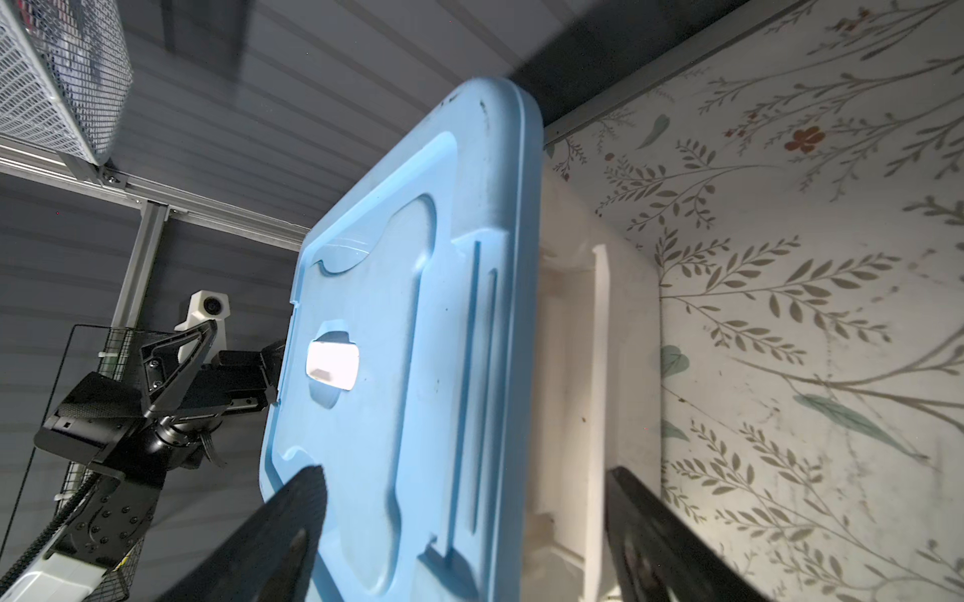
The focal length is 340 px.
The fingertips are 18.0 centimetres off the table.
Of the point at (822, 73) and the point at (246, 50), the point at (822, 73) is lower.
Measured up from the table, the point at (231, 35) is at 28.4 centimetres.
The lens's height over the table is 24.3 centimetres.
